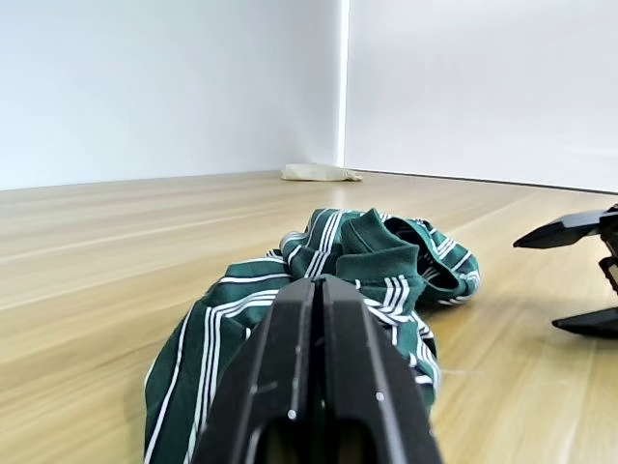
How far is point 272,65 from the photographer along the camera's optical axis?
2.656 ft

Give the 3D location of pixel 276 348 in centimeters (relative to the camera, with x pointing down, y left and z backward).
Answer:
(2.1, 0.8, -6.3)

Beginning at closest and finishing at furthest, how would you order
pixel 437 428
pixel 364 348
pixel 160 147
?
1. pixel 364 348
2. pixel 437 428
3. pixel 160 147

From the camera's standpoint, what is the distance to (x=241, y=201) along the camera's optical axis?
21.78 inches

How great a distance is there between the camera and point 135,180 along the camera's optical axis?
674 mm

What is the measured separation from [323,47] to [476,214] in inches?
28.41

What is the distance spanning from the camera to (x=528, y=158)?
2.548ft

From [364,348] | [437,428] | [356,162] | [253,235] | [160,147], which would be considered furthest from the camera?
[356,162]

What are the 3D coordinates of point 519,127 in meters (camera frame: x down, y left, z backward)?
(-0.328, -0.547, -0.771)

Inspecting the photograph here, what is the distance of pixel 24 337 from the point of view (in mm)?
180

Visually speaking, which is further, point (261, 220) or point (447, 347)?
point (261, 220)

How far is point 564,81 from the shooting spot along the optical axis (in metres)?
0.700

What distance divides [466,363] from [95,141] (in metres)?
0.730

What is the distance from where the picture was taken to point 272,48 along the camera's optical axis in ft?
2.610

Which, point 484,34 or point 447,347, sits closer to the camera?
point 447,347

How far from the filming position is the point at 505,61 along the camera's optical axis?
74.7cm

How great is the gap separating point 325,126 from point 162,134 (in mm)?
515

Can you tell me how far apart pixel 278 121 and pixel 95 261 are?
28.07 inches

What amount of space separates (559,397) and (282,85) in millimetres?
913

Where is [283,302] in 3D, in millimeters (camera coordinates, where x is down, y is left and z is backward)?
(13, 8, -77)

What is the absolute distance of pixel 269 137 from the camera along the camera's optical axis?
867 millimetres

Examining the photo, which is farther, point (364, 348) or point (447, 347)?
point (447, 347)

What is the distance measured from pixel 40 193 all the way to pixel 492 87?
3.448 ft
